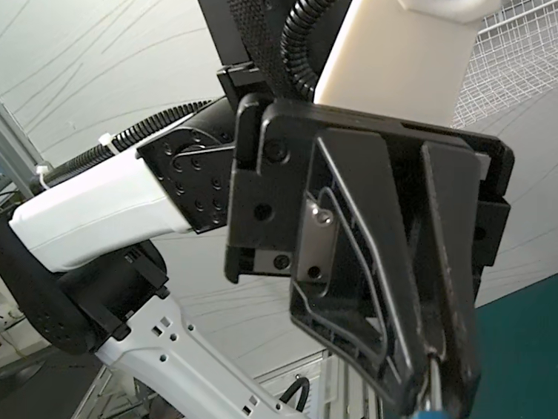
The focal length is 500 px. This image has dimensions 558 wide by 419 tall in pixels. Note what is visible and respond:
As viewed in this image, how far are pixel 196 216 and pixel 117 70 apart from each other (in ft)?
1.52

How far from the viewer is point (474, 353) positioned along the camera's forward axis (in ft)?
0.36

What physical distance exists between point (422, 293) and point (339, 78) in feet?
0.25

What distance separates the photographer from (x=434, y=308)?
0.13 metres

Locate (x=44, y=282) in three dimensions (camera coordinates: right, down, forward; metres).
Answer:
(-0.166, 0.052, 0.450)

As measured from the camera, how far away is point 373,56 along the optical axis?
0.546 ft

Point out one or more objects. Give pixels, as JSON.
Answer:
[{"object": "wire basket", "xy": [557, 21]}]

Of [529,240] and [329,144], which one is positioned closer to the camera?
[329,144]

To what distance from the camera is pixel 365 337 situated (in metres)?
0.14

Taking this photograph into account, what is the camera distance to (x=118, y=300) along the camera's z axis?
48.0 cm

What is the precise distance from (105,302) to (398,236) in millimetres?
384

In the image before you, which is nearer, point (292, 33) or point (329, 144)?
point (329, 144)

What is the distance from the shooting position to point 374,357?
130 millimetres

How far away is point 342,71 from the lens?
0.570ft

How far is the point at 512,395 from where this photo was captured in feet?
1.91

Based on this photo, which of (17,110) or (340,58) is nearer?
(340,58)

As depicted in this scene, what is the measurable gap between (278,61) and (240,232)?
0.09m

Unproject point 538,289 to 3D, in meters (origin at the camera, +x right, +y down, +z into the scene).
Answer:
(0.399, 0.118, 0.702)
